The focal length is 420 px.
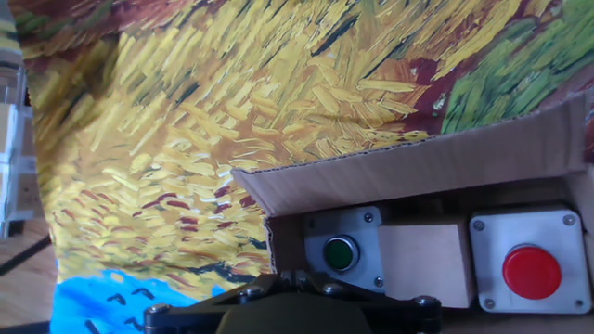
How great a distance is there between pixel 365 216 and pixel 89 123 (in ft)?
1.39

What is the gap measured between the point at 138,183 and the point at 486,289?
0.42 metres

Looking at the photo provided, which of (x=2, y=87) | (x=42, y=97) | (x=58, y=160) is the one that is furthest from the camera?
(x=2, y=87)

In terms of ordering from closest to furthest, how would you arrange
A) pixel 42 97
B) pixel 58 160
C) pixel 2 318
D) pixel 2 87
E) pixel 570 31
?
pixel 570 31 → pixel 42 97 → pixel 58 160 → pixel 2 87 → pixel 2 318

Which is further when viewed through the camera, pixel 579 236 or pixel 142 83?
pixel 142 83

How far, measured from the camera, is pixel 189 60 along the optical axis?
1.672 feet

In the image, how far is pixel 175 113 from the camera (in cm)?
51.8

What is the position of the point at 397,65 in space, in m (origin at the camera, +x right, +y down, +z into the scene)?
(0.095, -0.095, 0.408)

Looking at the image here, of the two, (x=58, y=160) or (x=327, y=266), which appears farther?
(x=58, y=160)

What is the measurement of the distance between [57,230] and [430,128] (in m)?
0.52

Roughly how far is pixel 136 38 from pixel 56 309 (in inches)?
15.25

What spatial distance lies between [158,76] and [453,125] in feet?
1.18

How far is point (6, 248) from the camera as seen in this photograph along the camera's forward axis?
182.7 cm

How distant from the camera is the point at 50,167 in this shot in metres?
0.60

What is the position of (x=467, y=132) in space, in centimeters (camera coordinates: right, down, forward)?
(8.3, -1.5, 20.9)

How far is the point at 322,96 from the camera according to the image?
0.44 meters

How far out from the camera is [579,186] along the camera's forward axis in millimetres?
262

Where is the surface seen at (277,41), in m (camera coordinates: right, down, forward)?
(-0.024, -0.134, 0.462)

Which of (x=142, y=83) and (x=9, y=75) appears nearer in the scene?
(x=142, y=83)

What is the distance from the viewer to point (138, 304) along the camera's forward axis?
53.6 centimetres

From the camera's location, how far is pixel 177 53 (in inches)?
20.38

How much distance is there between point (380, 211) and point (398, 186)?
82mm

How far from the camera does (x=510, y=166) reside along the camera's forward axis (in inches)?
9.10
